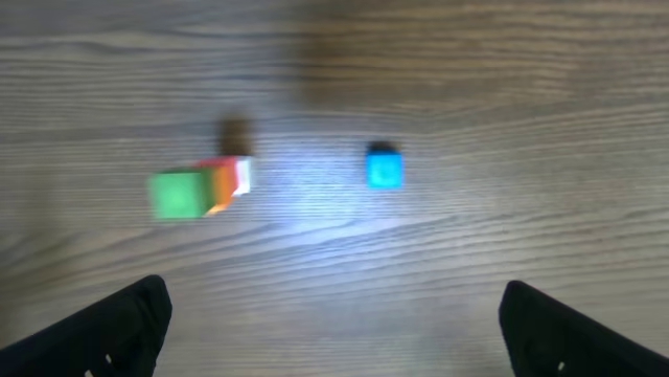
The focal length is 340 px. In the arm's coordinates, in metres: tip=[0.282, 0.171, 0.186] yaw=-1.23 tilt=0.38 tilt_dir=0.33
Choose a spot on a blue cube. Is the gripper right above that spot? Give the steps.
Blue cube: at (384, 169)
Spot straight below the gripper: (352, 175)
Gap right in the picture ≈ 0.025 m
Gap up in the picture ≈ 0.009 m
Picture right, in the arm's axes = (cos(yaw), sin(yaw)) = (cos(-1.23), sin(-1.23)) = (0.334, -0.942)
Picture up, in the arm's axes = (-sin(yaw), cos(yaw)) = (0.942, 0.334)
Move = gap right × picture right + gap up × picture up = 0.025 × (0.334, -0.942) + 0.009 × (0.942, 0.334) = (0.017, -0.021) m
Goal = tip + move = (0.282, 0.171) + (0.017, -0.021) = (0.299, 0.150) m
Distance to move = √(0.017² + (-0.021)²) = 0.027 m
Lined up (within 0.02 m)? 0.027 ≥ 0.02, so no
